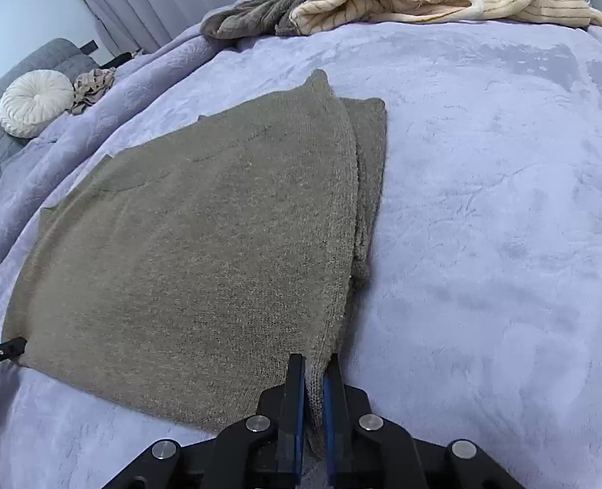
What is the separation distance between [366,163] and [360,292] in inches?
3.38

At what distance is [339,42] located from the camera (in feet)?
0.99

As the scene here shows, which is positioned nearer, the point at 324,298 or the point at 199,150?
the point at 324,298

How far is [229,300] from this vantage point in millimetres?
154

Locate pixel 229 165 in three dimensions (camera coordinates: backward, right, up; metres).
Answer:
(-0.228, -0.055, 0.062)

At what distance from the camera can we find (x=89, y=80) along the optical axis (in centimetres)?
93.9

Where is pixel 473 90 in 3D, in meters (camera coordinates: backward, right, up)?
(-0.203, 0.141, 0.136)

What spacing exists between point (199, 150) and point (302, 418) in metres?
0.25

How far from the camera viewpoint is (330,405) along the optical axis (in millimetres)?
81

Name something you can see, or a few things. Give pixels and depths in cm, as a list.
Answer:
- lilac blanket (540, 246): 11.9 cm

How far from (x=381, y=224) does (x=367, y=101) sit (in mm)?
121

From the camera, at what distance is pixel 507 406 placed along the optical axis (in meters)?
0.08

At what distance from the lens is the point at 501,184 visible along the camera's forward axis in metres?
0.15

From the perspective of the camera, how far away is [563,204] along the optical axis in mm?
127

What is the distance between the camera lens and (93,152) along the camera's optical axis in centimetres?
46.1

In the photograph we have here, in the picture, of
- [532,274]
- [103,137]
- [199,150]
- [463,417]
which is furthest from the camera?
[103,137]

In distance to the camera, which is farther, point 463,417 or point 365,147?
point 365,147

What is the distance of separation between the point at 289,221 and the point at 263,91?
21.1 centimetres
